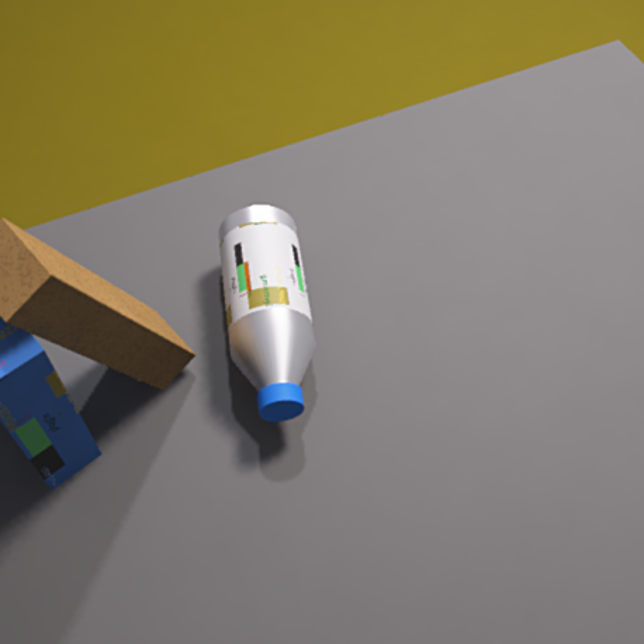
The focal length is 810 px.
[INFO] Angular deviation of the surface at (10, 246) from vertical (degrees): 67
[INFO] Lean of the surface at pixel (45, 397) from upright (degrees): 0
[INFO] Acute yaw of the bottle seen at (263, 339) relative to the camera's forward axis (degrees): 8
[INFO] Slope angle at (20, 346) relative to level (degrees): 0
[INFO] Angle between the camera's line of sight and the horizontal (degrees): 57
